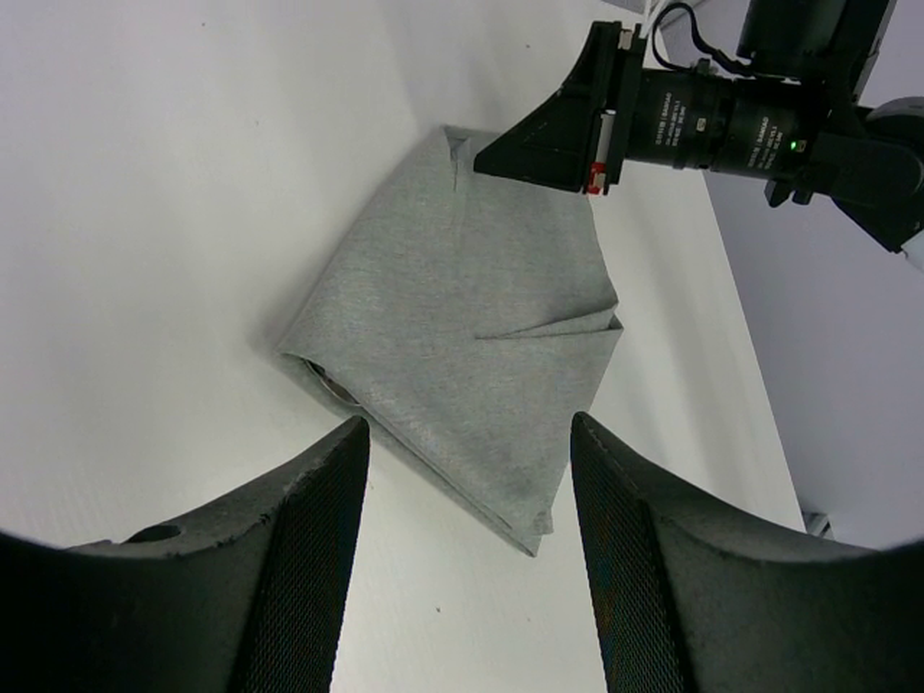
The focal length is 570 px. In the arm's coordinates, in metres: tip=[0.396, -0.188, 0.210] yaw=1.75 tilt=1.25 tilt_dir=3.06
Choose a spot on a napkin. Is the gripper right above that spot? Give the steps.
Napkin: pixel (462, 332)
Where the gripper would land: (234, 467)
Error right in the picture: about 0.150 m
Error up in the picture: about 0.104 m
Picture right, in the arm's axes = (cos(yaw), sin(yaw)) = (cos(1.75), sin(1.75)) = (-0.178, 0.984)
Picture up, in the arm's axes = (-sin(yaw), cos(yaw)) = (-0.984, -0.178)
Move = error right * picture right + error up * picture up = 0.150 * (-0.178, 0.984) + 0.104 * (-0.984, -0.178) = (-0.129, 0.129) m
Goal = tip + move = (0.396, -0.188) + (-0.129, 0.129) = (0.267, -0.059) m
Distance to move = sqrt((-0.129)^2 + 0.129^2) = 0.182 m
Lined up (within 0.02 m)? 0.182 >= 0.02, so no
